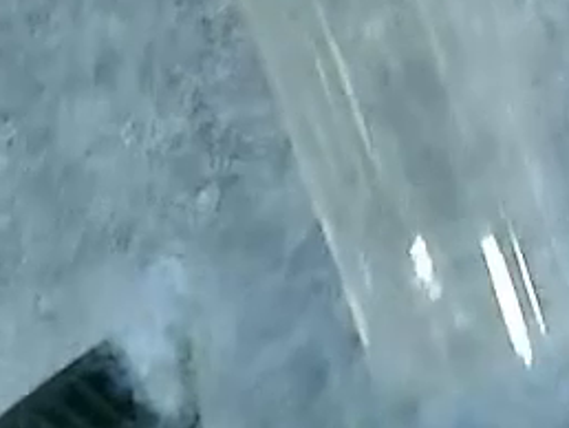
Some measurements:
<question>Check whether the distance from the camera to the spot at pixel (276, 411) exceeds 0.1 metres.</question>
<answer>yes</answer>
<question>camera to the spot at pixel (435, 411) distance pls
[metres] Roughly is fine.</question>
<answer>about 0.21 metres</answer>
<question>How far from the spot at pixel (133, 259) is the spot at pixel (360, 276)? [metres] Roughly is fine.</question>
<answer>about 0.05 metres</answer>
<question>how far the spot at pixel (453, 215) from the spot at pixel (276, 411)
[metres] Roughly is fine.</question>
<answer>about 0.05 metres</answer>
